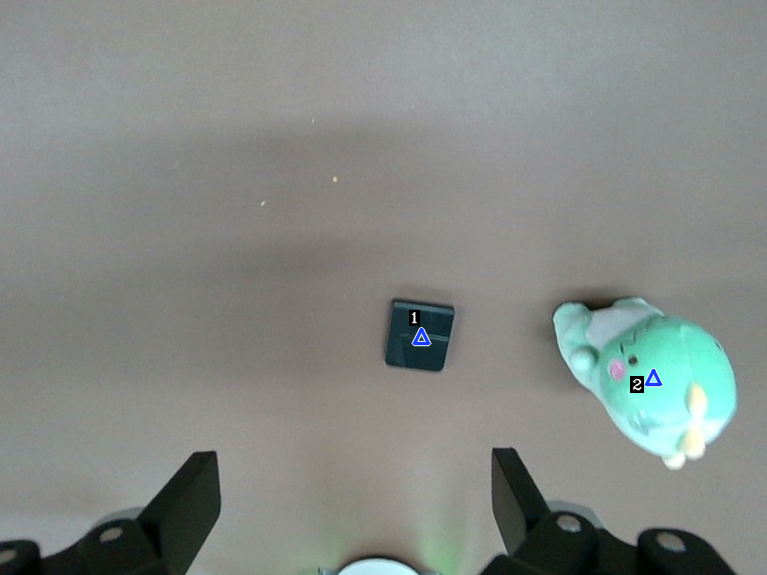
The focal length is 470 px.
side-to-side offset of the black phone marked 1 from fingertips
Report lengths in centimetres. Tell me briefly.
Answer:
5.5 cm right, roughly.
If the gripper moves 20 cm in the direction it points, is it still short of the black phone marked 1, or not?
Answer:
yes
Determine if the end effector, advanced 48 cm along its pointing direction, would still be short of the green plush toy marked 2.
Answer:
no
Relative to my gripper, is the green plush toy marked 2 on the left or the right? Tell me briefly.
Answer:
Right, that's it.
